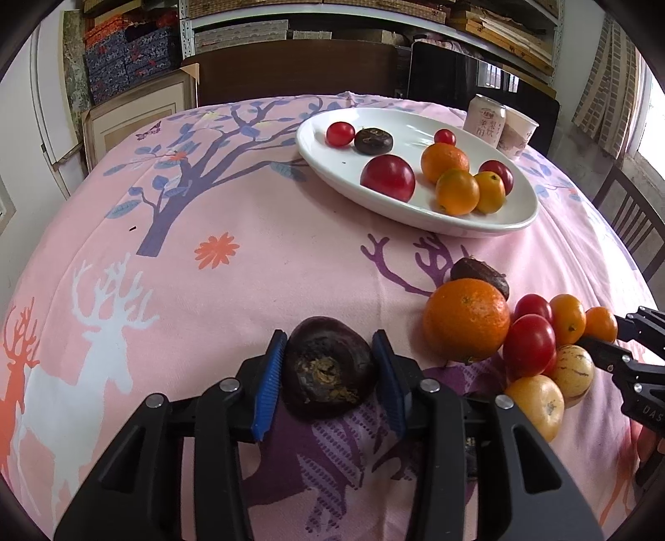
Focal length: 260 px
<question>Note to self: check how much farther the spot at (244, 159) is from the camera than the spot at (415, 229). I need it in mm. Leave out the unit.</question>
<answer>61</answer>
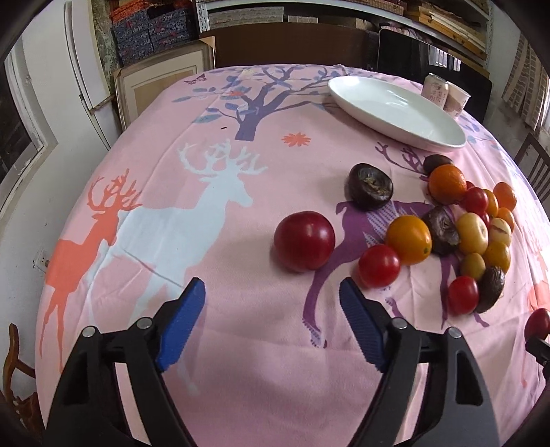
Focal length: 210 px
<question>Note to self: check how much farther the spot at (234, 68) is from the camera than the spot at (360, 224). I need it in mm. Leave out the unit.</question>
<answer>278</answer>
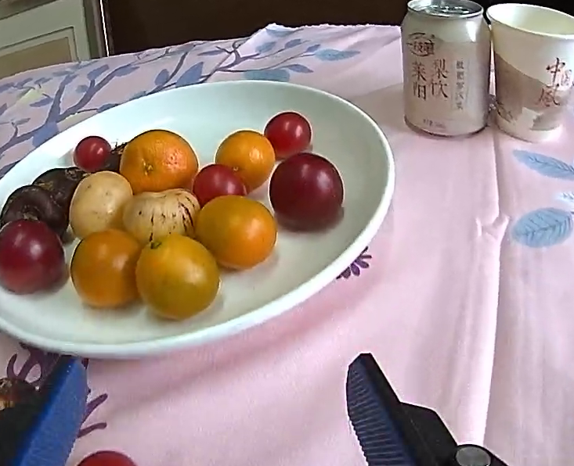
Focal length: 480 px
<question>Note to self: check how much farther the spot at (444, 354) is from the camera than the spot at (372, 431). I need it in mm. Leave out the unit.</question>
<answer>94</answer>
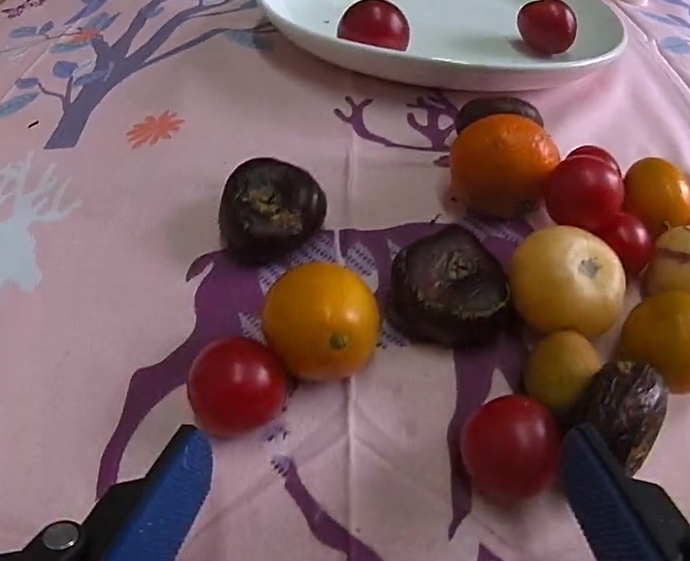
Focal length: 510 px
<question>Note to self: check how much farther the spot at (505, 2) is from the camera than the spot at (224, 320). I need it in mm. Leave out the unit.</question>
<answer>174</answer>
